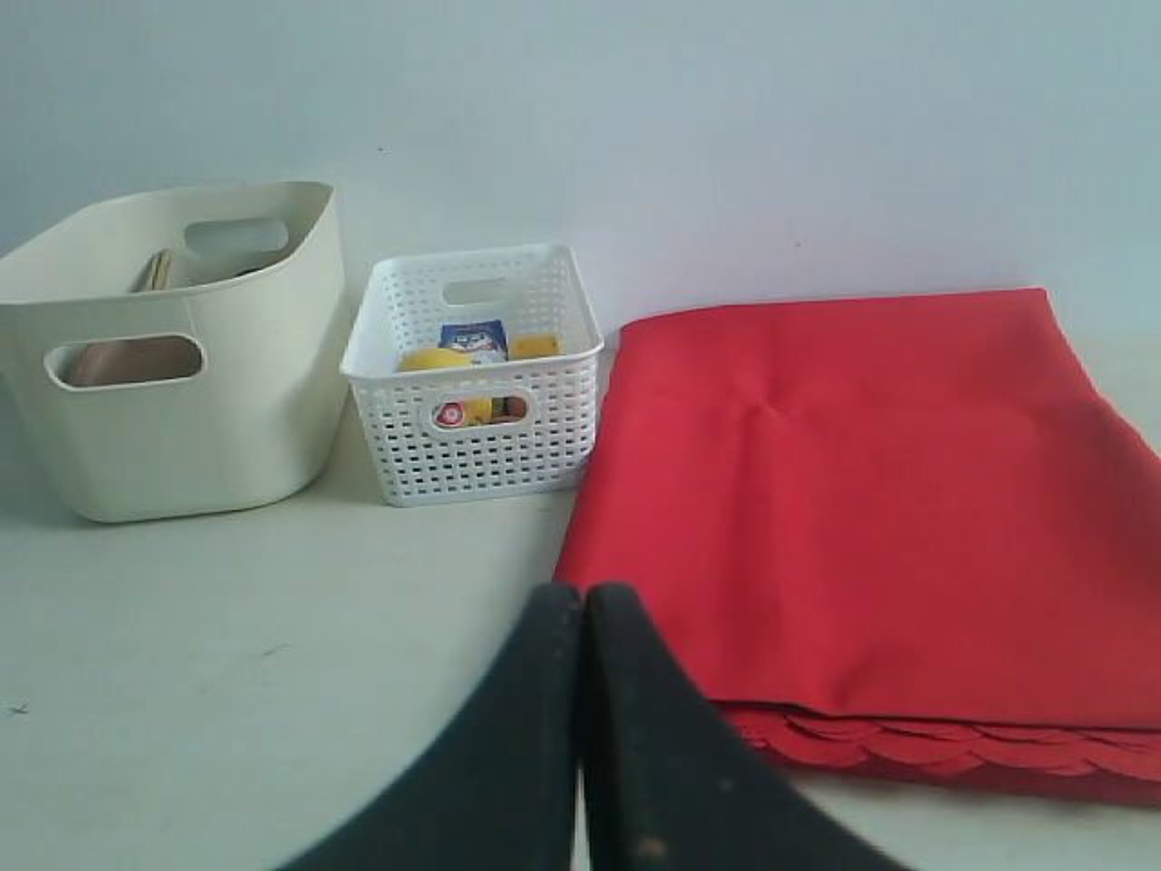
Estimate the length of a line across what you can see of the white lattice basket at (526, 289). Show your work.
Actual size ≈ 13.1 cm
Opposite edges: (352, 386), (596, 364)
Size in pixels = sqrt((596 - 352)^2 + (386 - 364)^2) = 245 px
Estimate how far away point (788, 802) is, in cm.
7.0
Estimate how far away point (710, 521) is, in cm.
47.7
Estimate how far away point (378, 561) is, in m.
0.47
